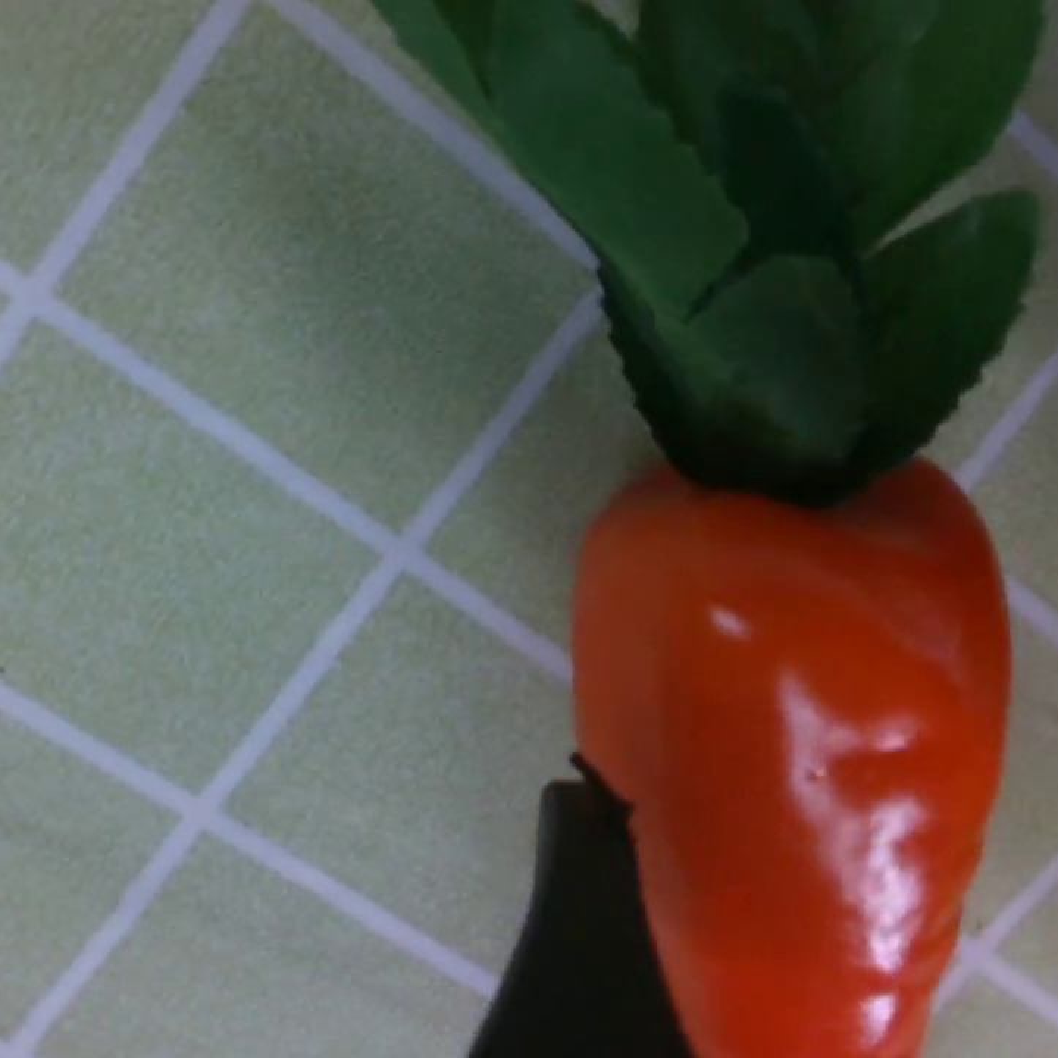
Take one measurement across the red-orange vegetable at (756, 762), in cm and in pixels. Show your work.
Physical span ≈ 3.8 cm
Opposite edges: (593, 767), (1003, 755)
Span in the image = √((1003 − 593)² + (767 − 755)²) = 410 px
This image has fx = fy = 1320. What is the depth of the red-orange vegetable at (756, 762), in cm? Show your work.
Depth = focal length × physical span ÷ span in the image = 1320 × 3.8 ÷ 410 = 12.2 cm
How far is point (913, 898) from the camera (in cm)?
12.0
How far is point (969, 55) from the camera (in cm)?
11.6
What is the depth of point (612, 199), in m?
0.097
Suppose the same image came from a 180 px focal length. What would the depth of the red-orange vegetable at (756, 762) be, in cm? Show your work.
Depth = focal length × physical span ÷ span in the image = 180 × 3.8 ÷ 410 = 1.7 cm
